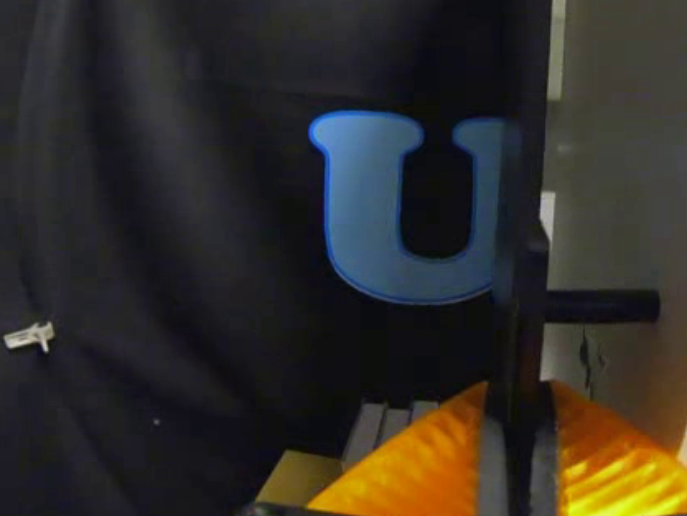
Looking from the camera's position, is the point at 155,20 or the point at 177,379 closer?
the point at 155,20

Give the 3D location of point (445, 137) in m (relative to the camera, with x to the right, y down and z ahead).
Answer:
(0.029, -0.039, 0.149)

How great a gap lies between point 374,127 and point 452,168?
0.03 meters

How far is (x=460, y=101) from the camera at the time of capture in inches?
5.71

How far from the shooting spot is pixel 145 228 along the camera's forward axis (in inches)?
7.03

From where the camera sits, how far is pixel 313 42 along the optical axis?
0.15 meters

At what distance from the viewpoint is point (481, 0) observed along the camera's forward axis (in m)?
0.14

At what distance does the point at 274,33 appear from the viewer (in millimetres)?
150

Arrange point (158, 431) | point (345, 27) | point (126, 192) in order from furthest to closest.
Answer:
1. point (158, 431)
2. point (126, 192)
3. point (345, 27)

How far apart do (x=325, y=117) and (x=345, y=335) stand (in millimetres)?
78

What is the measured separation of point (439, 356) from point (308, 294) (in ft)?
0.15

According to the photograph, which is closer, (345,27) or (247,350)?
(345,27)

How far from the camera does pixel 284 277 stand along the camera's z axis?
17.4 centimetres

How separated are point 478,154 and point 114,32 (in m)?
0.13

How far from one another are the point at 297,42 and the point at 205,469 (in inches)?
7.76

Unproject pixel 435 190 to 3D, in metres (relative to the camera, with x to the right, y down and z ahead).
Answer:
(0.027, -0.023, 0.155)

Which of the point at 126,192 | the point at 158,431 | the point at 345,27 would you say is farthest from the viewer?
the point at 158,431

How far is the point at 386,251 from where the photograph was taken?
16.4 centimetres

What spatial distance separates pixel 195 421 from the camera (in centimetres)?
20.5

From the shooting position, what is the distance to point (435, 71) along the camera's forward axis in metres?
0.14

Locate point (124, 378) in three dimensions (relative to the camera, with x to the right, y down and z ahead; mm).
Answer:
(-97, 61, 208)
